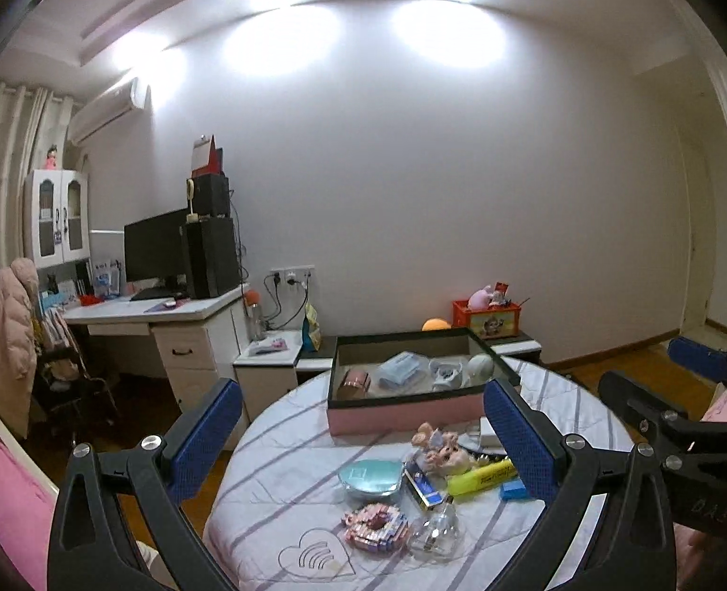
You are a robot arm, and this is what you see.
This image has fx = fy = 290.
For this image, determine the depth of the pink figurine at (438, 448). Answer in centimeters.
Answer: The camera is 28.1 centimeters from the pink figurine at (438, 448).
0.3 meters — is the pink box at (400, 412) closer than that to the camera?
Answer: No
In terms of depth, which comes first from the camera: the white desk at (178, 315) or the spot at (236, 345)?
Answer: The white desk at (178, 315) is nearer.
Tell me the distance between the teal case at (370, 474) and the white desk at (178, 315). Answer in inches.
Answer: 40.5 inches or so.
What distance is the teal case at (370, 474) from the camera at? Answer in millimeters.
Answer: The camera is 257 millimeters from the teal case at (370, 474).
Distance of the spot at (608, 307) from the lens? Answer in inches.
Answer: It's roughly 60.0 inches from the lens.
